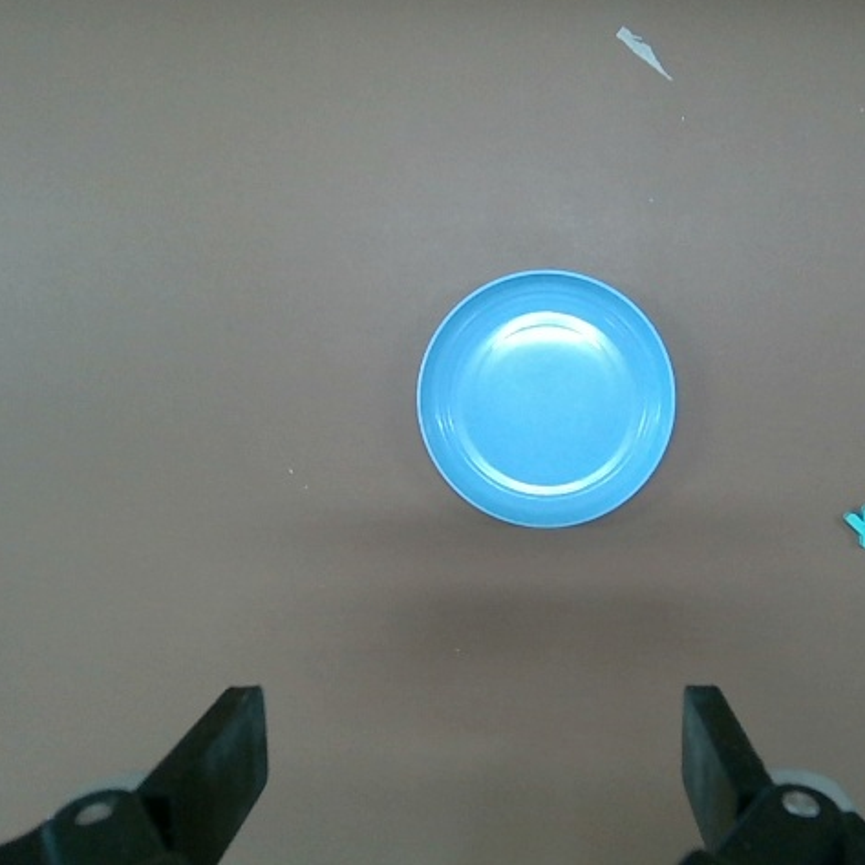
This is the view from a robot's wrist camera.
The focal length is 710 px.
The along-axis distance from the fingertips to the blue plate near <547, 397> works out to 403 millimetres.
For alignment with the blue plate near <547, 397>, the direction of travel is right.
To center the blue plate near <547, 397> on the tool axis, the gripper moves 30 millimetres right and 56 millimetres up.
